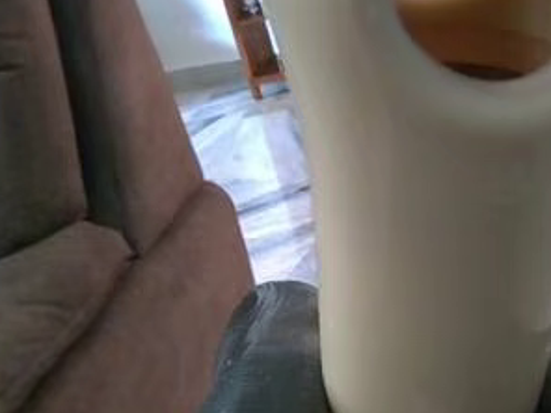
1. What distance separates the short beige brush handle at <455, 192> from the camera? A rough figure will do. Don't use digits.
seven centimetres
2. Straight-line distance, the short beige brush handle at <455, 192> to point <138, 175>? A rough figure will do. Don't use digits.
eighty-seven centimetres
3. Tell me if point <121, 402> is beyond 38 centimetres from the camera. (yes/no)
yes
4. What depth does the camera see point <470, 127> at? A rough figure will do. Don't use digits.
seven centimetres
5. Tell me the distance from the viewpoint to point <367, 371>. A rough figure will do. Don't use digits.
six centimetres
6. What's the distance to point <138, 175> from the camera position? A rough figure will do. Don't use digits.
ninety-two centimetres
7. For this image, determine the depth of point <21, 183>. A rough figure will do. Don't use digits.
eighty-five centimetres
